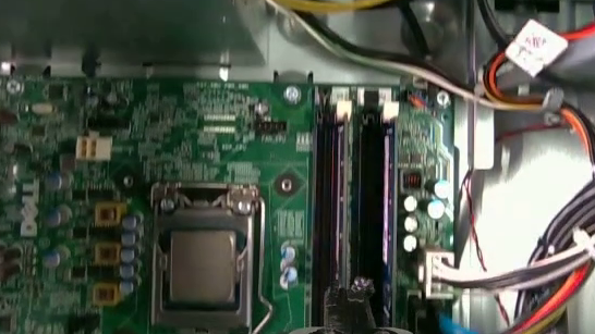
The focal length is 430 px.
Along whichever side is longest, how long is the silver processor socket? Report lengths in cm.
6.6cm
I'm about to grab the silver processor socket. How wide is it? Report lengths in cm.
4.6cm
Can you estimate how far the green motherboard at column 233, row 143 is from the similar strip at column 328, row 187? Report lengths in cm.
5.0cm
